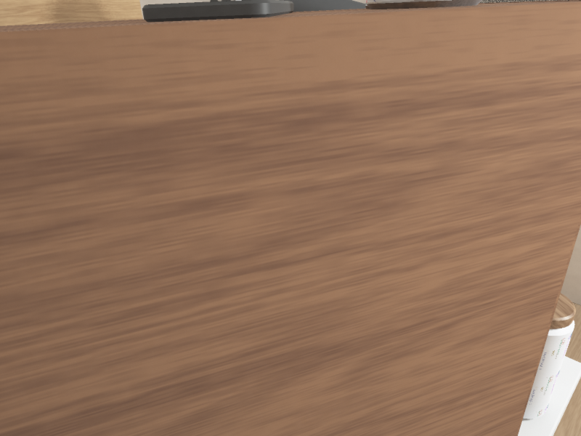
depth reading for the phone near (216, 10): 21.3 centimeters
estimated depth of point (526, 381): 41.5 centimeters
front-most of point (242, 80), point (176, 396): Point (242, 80)
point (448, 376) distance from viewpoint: 36.5 centimeters
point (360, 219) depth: 26.2 centimeters
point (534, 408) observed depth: 49.4 centimeters
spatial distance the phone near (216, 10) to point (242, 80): 4.2 centimeters
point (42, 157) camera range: 18.7 centimeters
